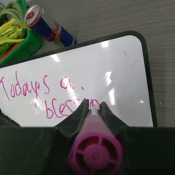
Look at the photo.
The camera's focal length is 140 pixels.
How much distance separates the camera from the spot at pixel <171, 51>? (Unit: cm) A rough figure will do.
That's 26 cm.
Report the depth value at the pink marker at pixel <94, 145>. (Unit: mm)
It's about 50 mm away.
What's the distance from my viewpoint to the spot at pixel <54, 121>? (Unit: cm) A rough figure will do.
26 cm from the camera.
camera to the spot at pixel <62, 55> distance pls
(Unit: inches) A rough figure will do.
I'd say 8 in.
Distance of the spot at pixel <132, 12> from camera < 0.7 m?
yes
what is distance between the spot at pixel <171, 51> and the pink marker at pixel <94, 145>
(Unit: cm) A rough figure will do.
Best guess: 28 cm.
